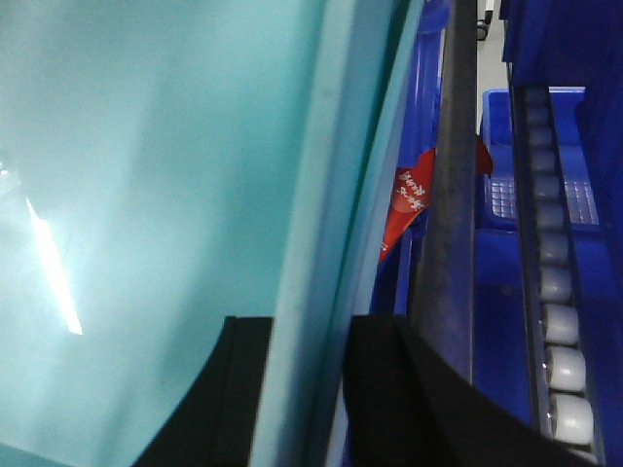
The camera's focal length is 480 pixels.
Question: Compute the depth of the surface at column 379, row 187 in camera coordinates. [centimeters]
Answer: 12.3

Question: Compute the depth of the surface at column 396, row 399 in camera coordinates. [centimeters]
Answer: 8.5

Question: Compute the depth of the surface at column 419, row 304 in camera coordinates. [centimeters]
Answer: 34.3

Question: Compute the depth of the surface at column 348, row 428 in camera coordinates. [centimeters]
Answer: 8.9

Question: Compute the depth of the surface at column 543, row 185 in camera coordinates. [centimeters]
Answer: 47.5

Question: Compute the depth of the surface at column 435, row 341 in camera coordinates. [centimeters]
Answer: 31.9

